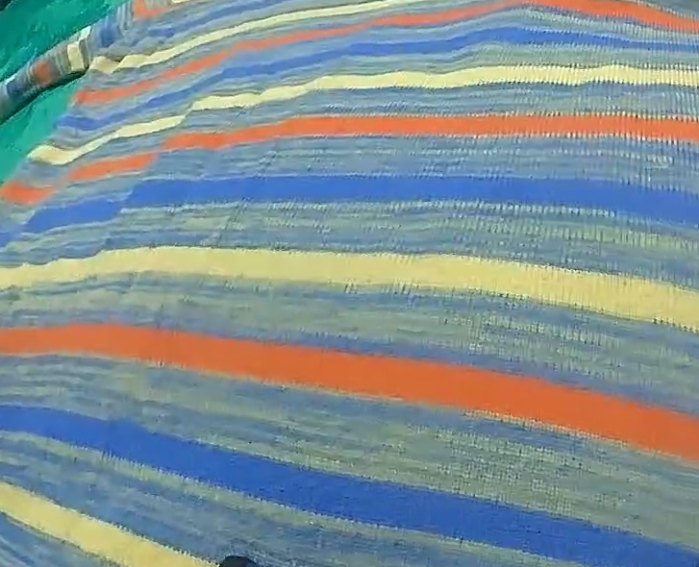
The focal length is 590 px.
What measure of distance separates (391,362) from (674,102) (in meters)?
0.12

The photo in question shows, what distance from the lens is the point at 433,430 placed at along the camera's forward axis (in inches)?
4.83

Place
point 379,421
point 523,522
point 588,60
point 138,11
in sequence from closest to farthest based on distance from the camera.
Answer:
1. point 523,522
2. point 379,421
3. point 588,60
4. point 138,11

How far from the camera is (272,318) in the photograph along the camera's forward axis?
15.6cm

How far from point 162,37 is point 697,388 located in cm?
34.4

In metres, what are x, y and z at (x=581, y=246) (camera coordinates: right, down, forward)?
(0.057, -0.010, 0.139)

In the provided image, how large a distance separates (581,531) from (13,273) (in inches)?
9.20

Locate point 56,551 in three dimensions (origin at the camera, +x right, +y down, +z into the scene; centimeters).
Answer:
(-8.7, 6.8, 14.0)

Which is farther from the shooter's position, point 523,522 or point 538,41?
point 538,41

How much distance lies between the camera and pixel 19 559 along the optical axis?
0.471ft

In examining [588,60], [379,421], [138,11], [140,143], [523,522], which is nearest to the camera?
[523,522]

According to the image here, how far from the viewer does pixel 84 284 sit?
7.79 inches

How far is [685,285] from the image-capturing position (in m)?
0.12

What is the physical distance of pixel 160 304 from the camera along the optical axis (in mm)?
176

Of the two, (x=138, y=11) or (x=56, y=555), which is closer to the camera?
(x=56, y=555)

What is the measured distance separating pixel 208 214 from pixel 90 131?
0.14m

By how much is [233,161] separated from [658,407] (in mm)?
159

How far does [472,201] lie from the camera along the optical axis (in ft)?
0.52

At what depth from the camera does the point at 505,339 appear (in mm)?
130

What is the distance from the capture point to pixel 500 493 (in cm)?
11.0

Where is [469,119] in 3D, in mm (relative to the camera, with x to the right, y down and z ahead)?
(36, -53, 181)

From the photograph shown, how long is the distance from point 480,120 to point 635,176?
0.176ft
